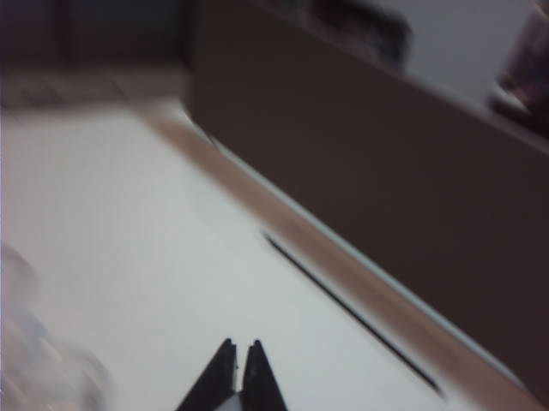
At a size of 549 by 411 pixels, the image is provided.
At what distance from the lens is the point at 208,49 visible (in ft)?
2.826

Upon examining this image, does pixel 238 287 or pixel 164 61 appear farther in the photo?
pixel 164 61

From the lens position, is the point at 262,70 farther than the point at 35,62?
No

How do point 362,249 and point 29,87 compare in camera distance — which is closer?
point 362,249

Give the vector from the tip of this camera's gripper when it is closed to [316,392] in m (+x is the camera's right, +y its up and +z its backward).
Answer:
(0.057, -0.211, -0.419)

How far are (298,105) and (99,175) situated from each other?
15.62 inches

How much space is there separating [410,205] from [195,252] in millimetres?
373

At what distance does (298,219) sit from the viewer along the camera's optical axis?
81.3 centimetres

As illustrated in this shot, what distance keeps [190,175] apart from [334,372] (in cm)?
47.9

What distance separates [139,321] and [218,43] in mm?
596

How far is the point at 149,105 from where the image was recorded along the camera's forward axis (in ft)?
3.315

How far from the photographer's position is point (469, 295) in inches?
25.66

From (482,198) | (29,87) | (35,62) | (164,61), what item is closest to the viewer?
(482,198)

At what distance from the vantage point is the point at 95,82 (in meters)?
2.649

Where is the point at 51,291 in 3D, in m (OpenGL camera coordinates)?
(-0.299, -0.115, -0.515)

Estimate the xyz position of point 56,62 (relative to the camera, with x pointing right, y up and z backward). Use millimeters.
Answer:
(-1543, 979, -2707)

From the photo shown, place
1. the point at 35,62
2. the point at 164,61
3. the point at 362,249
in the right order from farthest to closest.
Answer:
the point at 164,61 → the point at 35,62 → the point at 362,249

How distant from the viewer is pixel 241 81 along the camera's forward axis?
0.831m

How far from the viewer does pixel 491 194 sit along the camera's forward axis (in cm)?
57.7

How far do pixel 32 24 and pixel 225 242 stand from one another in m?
2.612

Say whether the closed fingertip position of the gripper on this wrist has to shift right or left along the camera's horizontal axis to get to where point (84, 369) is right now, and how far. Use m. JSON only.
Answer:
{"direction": "left", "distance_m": 0.216}

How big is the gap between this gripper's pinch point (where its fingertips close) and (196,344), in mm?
458

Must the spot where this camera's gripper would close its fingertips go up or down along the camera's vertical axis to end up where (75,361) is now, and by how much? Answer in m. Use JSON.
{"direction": "down", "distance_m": 0.146}

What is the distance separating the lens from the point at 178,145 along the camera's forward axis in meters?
0.901

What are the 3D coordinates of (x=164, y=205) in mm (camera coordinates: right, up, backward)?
(-212, -2, -719)

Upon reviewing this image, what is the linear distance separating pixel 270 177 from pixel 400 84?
1.173ft

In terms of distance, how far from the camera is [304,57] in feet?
2.324
